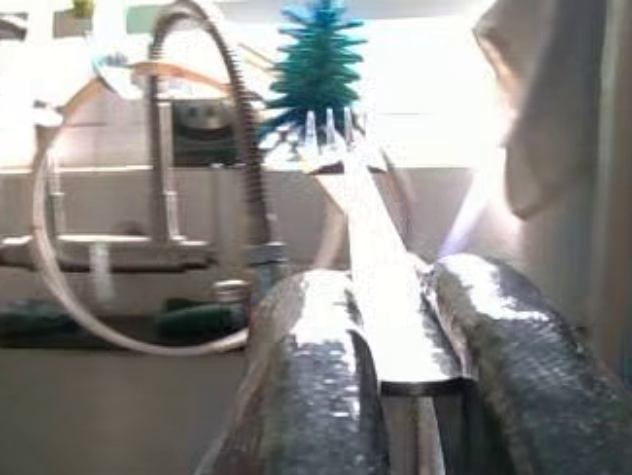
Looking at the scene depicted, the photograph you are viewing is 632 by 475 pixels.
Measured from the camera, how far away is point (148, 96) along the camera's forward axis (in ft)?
1.990

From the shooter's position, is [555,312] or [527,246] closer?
[555,312]

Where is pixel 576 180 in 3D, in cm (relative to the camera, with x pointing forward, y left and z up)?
(44.4, -14.8, 3.3)

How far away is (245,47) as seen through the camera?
0.472 metres

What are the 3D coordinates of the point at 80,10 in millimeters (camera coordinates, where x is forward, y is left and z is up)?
(569, 171, 164)

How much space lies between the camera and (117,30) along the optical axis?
1.971 feet

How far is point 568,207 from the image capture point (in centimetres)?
44.8

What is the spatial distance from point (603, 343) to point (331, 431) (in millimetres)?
341

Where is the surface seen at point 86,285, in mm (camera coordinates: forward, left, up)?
(614, 185, -37)

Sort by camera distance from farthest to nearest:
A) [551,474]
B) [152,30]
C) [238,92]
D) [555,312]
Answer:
[152,30], [238,92], [555,312], [551,474]

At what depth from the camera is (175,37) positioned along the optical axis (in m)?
0.593

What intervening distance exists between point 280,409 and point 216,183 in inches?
22.28

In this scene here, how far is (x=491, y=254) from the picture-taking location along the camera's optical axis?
0.579 m

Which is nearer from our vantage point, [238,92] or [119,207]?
[238,92]

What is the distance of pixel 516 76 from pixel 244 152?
173mm

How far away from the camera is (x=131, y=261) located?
60.2 cm

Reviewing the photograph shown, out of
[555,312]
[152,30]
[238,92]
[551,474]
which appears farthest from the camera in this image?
[152,30]

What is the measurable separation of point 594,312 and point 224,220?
0.320 meters

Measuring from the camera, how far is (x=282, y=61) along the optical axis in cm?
45.5

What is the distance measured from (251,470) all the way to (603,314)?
0.344 meters

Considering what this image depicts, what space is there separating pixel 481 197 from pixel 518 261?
0.109 meters

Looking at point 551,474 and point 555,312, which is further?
point 555,312

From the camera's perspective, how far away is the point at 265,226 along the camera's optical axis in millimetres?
429
